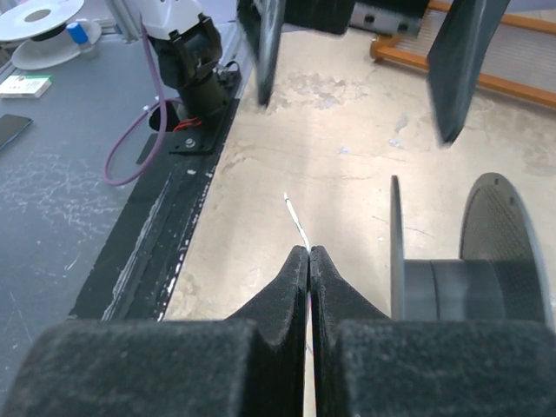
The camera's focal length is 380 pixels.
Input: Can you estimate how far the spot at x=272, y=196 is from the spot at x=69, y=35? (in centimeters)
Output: 60.6 centimeters
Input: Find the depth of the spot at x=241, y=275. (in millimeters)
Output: 429 millimeters
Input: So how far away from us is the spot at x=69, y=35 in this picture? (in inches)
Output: 31.3 inches
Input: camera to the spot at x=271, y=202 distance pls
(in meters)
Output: 0.484 meters
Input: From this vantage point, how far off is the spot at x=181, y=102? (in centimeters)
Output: 61.2 centimeters
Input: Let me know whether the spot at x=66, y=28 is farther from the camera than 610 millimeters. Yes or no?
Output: yes
